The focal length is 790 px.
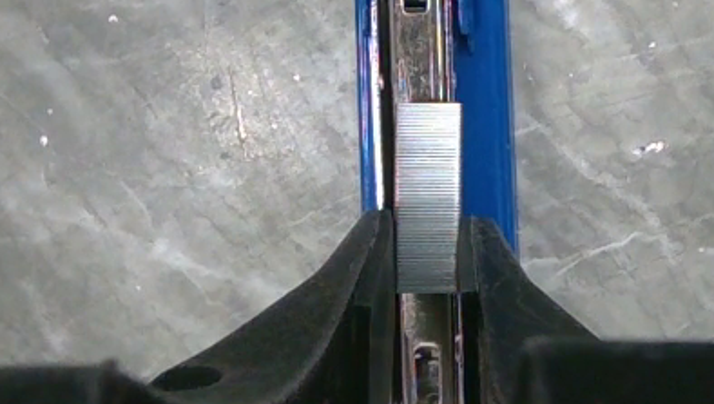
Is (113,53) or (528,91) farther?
(113,53)

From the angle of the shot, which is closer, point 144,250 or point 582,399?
point 582,399

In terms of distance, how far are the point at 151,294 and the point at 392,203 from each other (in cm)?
7.8

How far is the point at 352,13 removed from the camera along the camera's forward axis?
7.06 inches

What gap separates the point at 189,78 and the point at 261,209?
36 mm

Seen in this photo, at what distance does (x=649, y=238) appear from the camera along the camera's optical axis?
174 millimetres

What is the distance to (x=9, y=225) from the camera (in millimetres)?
213

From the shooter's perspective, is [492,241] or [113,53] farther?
[113,53]

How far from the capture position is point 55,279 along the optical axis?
0.213m

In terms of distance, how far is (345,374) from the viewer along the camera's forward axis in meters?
0.082

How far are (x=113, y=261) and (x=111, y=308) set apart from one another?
12 millimetres

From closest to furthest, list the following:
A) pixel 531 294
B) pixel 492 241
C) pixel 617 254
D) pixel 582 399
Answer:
pixel 582 399
pixel 531 294
pixel 492 241
pixel 617 254

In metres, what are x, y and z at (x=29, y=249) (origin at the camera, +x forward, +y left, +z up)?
(0.213, 0.082, -0.011)

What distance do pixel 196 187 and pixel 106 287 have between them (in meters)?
0.036

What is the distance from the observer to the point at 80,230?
20.8 cm

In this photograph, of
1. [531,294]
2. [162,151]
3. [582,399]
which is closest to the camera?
[582,399]

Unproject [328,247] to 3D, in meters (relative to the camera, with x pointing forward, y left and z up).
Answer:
(0.193, 0.006, -0.011)

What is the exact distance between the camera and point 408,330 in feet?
0.511

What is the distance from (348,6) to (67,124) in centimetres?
7.7

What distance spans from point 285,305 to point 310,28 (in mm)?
96

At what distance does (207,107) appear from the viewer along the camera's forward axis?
0.193 metres

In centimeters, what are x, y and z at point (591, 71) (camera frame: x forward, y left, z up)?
(16.9, -5.2, 2.9)

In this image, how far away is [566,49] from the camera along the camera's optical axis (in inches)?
6.67
